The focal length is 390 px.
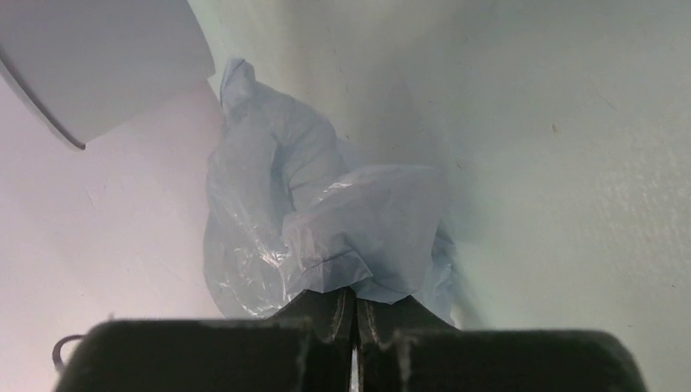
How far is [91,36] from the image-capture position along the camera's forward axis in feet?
1.90

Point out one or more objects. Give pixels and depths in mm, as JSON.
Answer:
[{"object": "trash bin", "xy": [93, 47], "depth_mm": 580}, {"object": "trash bag", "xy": [335, 207], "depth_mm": 117}]

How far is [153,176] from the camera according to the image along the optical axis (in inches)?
34.47

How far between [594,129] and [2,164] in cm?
99.4

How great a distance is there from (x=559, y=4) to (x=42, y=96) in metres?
0.67

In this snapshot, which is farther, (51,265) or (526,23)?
(51,265)

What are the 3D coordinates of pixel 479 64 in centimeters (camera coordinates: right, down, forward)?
(6.2, -6.1, 17.8)

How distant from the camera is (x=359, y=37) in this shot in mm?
253

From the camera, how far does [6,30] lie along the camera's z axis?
0.53 meters

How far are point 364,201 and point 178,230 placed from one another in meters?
0.87

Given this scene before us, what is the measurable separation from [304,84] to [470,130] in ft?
0.71

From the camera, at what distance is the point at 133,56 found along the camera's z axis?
2.006 feet

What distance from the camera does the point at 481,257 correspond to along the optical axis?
0.26m

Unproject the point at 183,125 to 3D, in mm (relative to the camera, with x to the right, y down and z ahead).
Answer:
(-371, -162, 899)

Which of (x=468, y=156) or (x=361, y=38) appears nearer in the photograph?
(x=468, y=156)

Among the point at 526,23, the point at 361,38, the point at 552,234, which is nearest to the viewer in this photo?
the point at 526,23

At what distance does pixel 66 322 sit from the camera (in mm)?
813

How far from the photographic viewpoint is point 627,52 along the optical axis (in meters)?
0.12
